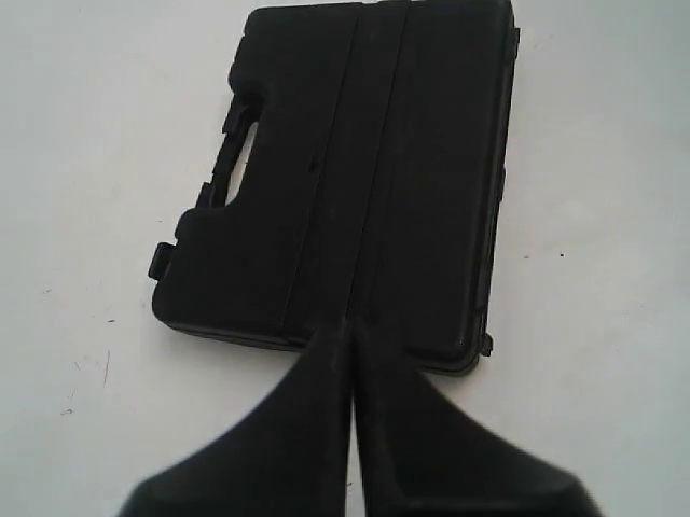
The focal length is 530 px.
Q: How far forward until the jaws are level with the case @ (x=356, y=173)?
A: Looks like 24.6 centimeters.
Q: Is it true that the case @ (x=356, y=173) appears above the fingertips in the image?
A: Yes.
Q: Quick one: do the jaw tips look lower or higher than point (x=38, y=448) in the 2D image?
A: In the 2D image, the jaw tips appear higher than point (x=38, y=448).
